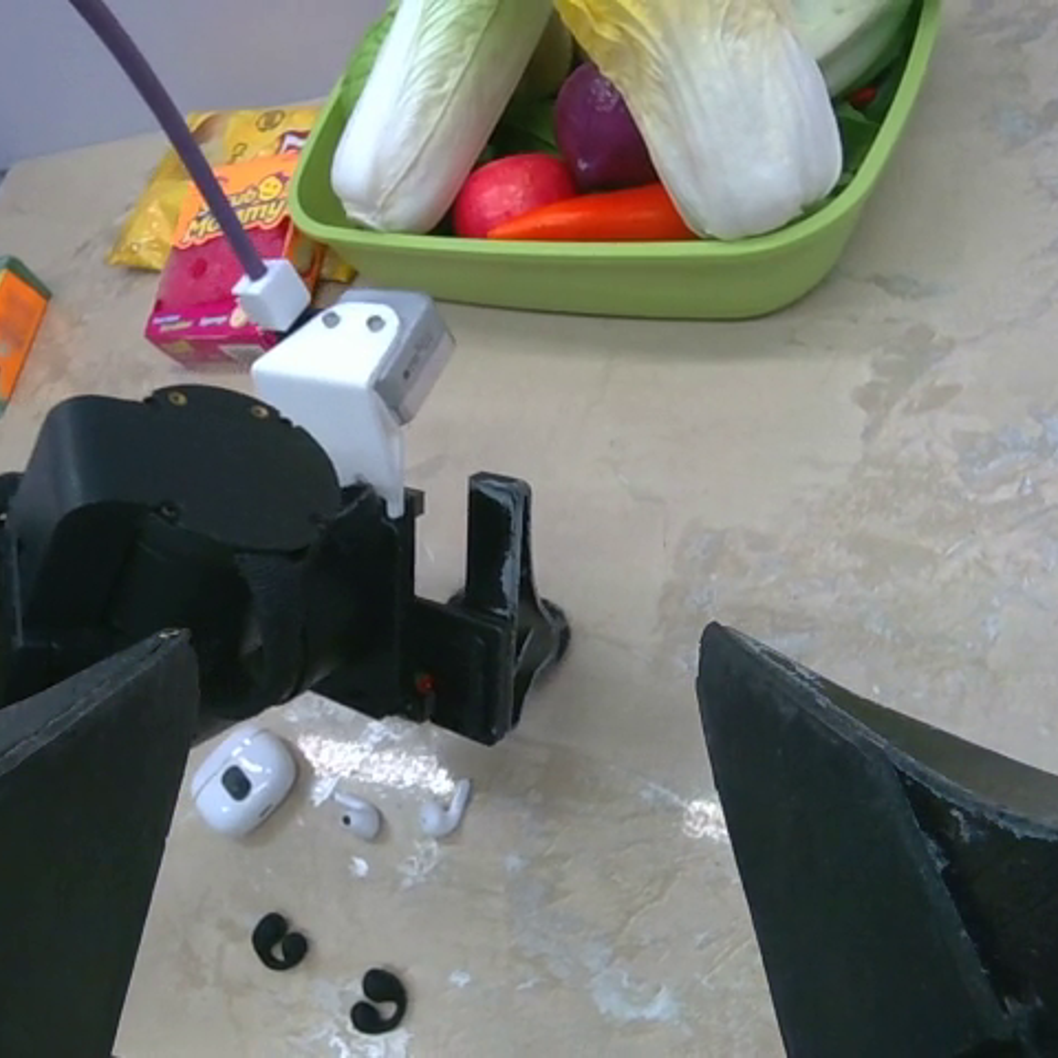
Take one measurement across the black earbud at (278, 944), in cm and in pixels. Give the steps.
Real span ≈ 2.7 cm
Edge pixels: (257, 923), (298, 964)
Apparent span = √((298 − 257)² + (964 − 923)²) = 58 px
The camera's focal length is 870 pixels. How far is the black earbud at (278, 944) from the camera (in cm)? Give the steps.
Distance from the camera = focal length × real span ÷ apparent span = 870 × 2.7 ÷ 58 = 40.5 cm
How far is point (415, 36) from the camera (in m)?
0.458
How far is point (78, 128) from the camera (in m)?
0.832
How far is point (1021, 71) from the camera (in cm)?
49.0
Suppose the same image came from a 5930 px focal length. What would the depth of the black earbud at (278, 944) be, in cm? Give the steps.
Distance from the camera = focal length × real span ÷ apparent span = 5930 × 2.7 ÷ 58 = 276.1 cm
